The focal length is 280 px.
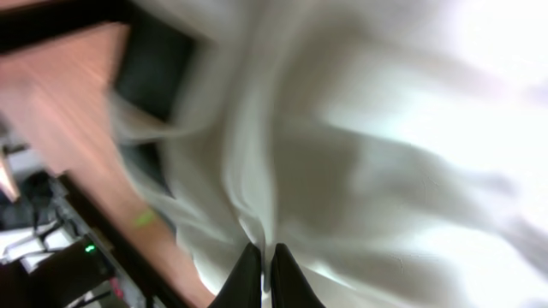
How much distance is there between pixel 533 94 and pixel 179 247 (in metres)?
0.273

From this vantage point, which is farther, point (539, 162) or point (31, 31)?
point (539, 162)

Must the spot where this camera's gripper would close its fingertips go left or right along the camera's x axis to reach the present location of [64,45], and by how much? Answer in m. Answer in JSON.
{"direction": "left", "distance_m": 0.198}

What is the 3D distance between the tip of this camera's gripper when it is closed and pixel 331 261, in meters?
0.068

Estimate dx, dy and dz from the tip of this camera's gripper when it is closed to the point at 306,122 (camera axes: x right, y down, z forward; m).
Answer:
(0.019, -0.051, 0.048)

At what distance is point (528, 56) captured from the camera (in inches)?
3.50

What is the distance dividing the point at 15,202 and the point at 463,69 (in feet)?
8.116

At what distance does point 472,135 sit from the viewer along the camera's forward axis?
0.104 m

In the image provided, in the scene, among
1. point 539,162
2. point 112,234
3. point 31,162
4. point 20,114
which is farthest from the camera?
point 31,162

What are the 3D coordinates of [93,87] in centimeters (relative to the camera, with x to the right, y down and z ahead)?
(-16.6, -6.2, 25.8)

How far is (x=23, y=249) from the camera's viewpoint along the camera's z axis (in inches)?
76.31

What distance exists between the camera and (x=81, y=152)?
1.125 feet

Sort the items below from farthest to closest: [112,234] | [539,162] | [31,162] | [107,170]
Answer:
[31,162] > [112,234] > [107,170] > [539,162]

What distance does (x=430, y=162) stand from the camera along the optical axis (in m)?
0.117

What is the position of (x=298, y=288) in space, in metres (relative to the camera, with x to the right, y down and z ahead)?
(0.006, 0.030, 0.062)

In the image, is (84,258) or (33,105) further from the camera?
(33,105)

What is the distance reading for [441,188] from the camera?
0.386 feet

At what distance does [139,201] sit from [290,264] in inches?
10.01

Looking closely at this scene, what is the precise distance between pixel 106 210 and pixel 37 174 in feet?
6.890

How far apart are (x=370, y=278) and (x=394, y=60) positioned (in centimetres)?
10.9

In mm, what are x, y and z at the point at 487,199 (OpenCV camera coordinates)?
(86, 18, 109)

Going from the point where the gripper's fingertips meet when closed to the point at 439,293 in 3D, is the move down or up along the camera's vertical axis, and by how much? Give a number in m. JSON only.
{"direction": "down", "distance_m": 0.033}

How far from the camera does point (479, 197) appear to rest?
0.110 meters

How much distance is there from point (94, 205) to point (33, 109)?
17.5 centimetres

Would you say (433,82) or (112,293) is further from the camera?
(112,293)

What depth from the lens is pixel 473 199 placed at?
0.112m

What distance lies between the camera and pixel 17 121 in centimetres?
49.0
